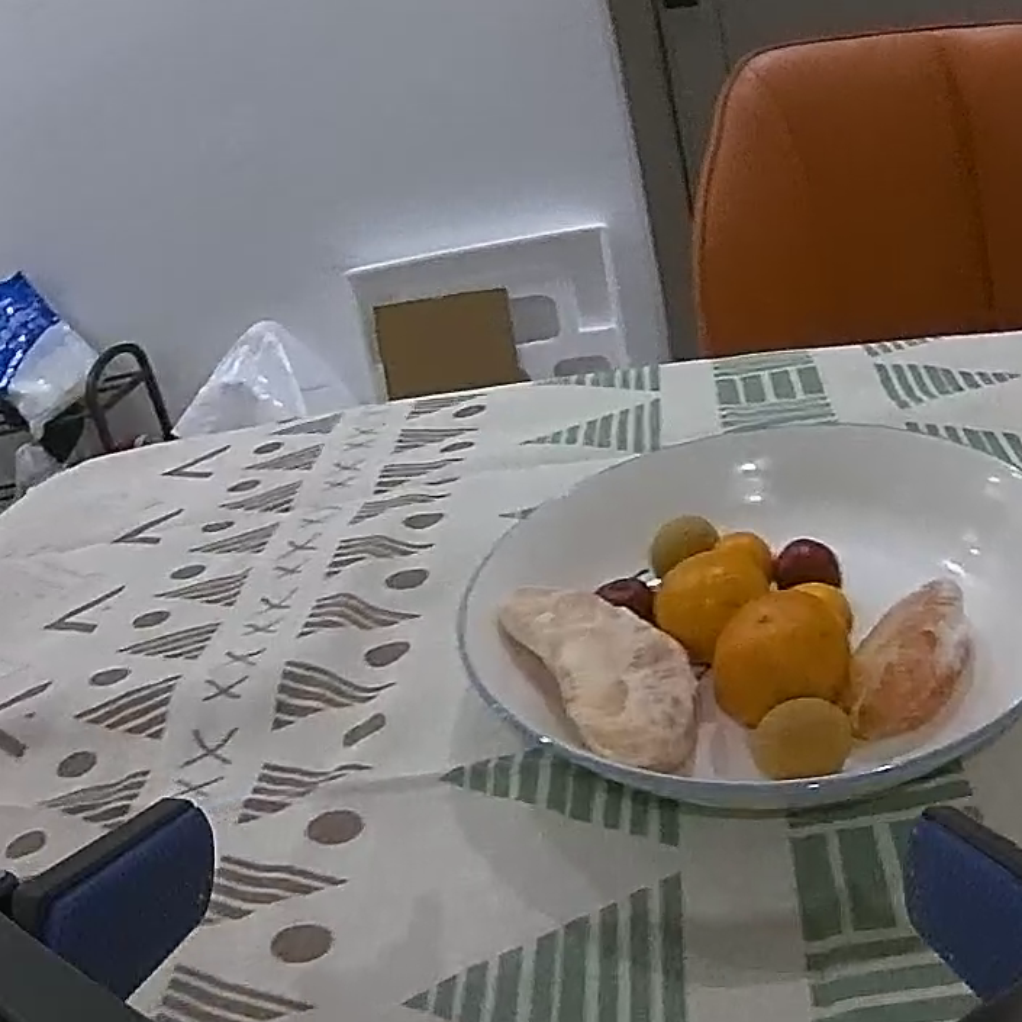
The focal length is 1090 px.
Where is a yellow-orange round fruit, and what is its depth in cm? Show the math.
Position in the image: (783, 644)
Edge pixels: (711, 674), (843, 635)
Size in the image = sqrt((843 - 711)**2 + (674 - 635)**2) = 138 px
True size ~ 4.1 cm
Depth = focal length * true size / size in the image = 1090 * 4.1 / 138 = 32.4 cm
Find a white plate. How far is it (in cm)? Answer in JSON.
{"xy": [903, 506], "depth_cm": 39.1}
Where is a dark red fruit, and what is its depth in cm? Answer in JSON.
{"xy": [808, 558], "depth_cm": 36.6}
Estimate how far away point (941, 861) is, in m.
0.117
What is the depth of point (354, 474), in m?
0.571
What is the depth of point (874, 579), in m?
0.380
